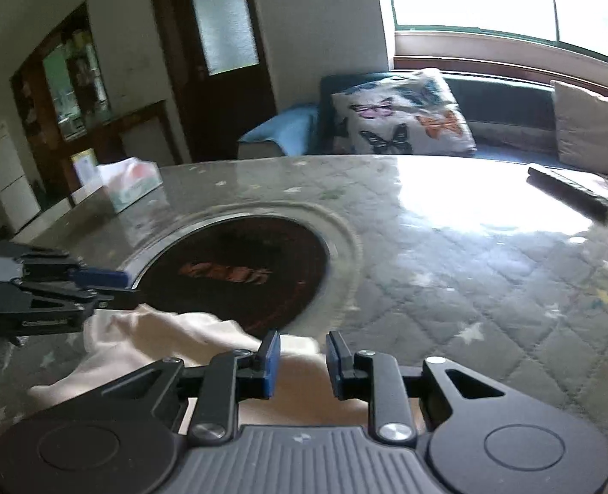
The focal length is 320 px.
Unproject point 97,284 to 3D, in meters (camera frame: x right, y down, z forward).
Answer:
(-0.176, 0.030, 0.230)

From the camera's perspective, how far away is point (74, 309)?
0.171m

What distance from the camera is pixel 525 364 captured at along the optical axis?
0.597ft

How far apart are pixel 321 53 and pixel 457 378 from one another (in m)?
2.054

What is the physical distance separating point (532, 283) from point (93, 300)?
0.375 m

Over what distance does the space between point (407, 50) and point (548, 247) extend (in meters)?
2.321

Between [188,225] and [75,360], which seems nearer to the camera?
[75,360]

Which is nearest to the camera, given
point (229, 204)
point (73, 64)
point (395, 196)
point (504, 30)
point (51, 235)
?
point (395, 196)

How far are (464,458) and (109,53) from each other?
321.6cm

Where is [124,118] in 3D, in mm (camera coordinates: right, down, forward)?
(-1370, -1003, 2041)

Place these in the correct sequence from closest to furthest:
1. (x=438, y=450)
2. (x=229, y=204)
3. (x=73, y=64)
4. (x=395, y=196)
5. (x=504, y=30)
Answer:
(x=438, y=450) < (x=395, y=196) < (x=229, y=204) < (x=504, y=30) < (x=73, y=64)

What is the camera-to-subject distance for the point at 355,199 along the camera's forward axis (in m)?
0.424

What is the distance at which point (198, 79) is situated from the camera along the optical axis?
2.283 m

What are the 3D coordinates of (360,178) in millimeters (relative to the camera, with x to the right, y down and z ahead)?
(86, -106, 479)

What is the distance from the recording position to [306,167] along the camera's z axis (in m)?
0.551

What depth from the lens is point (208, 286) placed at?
1.064ft

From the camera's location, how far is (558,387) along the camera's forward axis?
0.517ft

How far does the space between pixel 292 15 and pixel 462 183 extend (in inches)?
71.85

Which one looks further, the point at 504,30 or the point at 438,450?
the point at 504,30

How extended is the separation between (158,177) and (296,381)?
1.917ft

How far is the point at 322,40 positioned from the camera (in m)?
1.664

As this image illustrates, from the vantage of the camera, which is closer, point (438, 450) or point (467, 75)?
point (438, 450)

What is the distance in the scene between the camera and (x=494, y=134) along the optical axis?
1.460 meters
